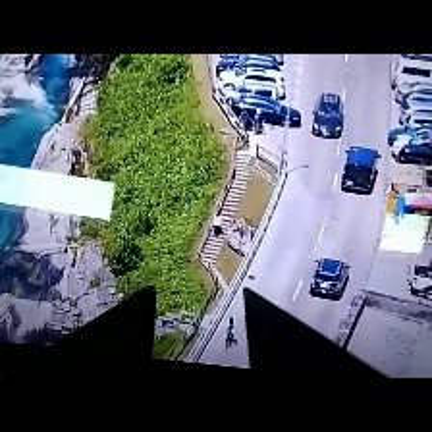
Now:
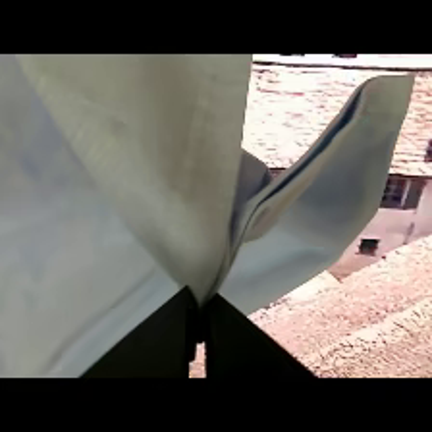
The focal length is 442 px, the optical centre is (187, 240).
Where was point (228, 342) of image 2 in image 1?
on the gripper
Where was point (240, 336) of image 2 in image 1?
on the gripper
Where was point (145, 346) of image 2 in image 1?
on the gripper
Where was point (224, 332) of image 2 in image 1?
on the gripper
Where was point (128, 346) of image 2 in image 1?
on the gripper
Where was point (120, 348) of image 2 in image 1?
on the gripper
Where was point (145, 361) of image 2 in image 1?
on the gripper
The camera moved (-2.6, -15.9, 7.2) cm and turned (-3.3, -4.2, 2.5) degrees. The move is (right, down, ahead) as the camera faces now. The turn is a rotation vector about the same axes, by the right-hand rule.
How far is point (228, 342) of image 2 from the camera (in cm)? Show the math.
Same point in image 1: it moves with the camera, so can't triangulate
Depth: about 11.6 cm
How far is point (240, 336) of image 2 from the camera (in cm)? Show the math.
Same point in image 1: it moves with the camera, so can't triangulate
Depth: about 12.0 cm
